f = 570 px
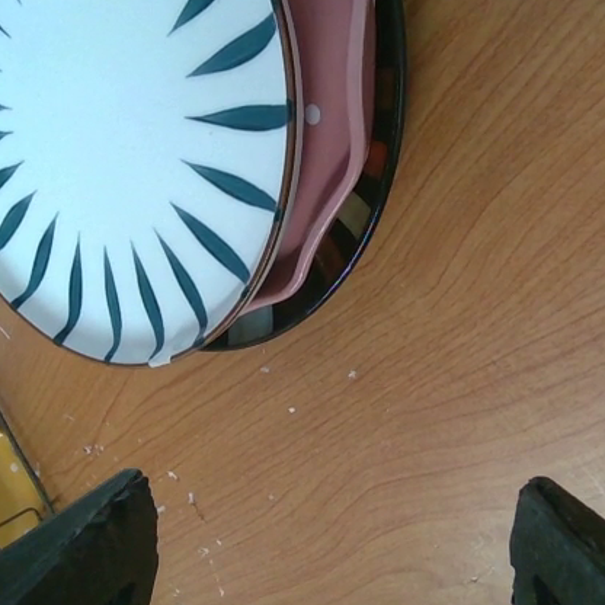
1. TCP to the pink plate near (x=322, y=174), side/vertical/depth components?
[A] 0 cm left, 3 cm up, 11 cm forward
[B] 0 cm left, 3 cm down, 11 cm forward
[A]
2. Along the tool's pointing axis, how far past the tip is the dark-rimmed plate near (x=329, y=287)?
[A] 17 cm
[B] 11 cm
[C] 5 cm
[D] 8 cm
[B]
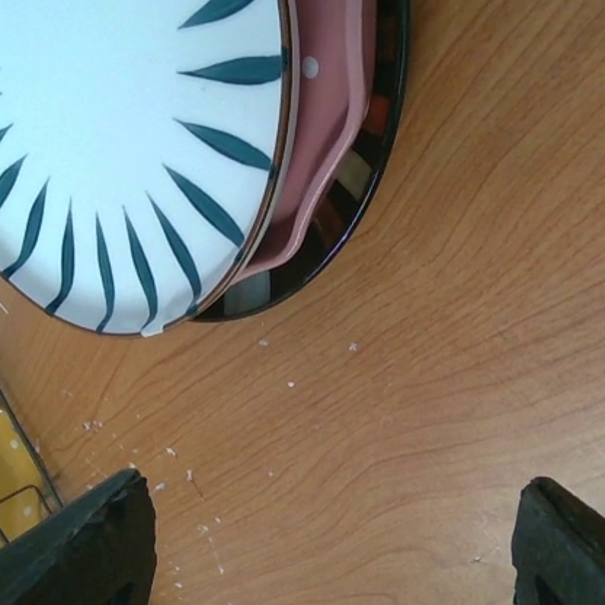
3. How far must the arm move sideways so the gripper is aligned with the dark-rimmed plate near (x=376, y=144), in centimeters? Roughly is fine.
1 cm right
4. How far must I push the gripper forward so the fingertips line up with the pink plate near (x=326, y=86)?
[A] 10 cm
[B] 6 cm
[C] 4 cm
[A]
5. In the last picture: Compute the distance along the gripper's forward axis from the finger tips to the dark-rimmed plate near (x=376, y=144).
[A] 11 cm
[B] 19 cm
[A]
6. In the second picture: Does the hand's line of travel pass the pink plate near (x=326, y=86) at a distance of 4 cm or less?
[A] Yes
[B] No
[B]
